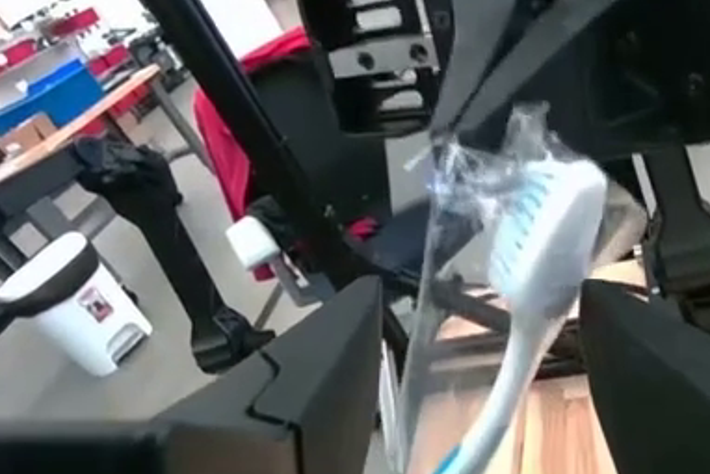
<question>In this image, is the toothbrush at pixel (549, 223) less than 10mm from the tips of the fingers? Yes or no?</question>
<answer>No</answer>
